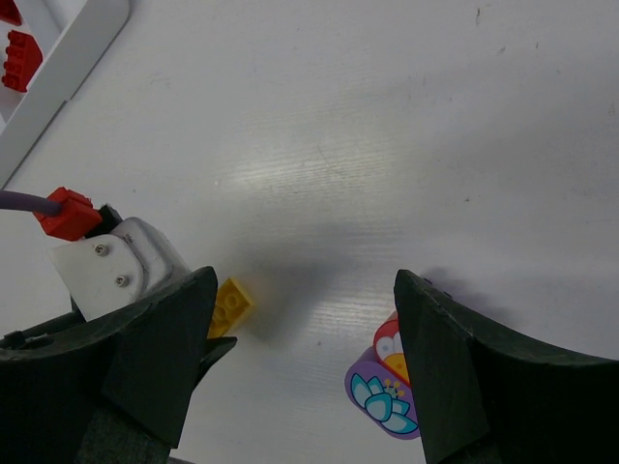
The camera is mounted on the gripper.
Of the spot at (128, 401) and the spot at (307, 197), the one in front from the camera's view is the spot at (128, 401).
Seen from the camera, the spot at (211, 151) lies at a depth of 34.2 cm.
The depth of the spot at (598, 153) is 22.5 cm.
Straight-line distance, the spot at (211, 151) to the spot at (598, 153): 29.0 cm.
